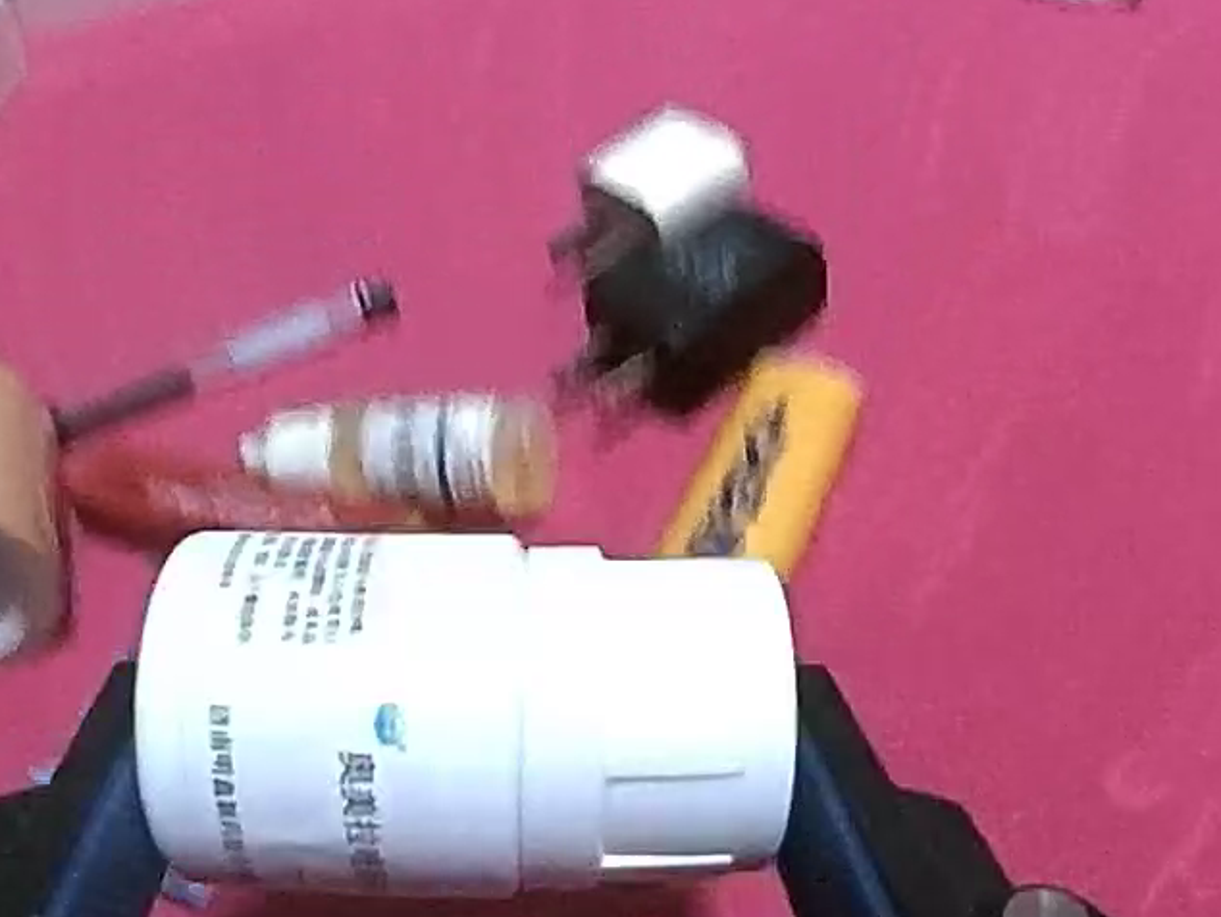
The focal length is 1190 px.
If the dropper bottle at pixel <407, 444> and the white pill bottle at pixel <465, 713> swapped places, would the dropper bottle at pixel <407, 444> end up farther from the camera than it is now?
no
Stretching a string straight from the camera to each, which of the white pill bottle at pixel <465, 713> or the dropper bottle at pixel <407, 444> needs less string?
the white pill bottle
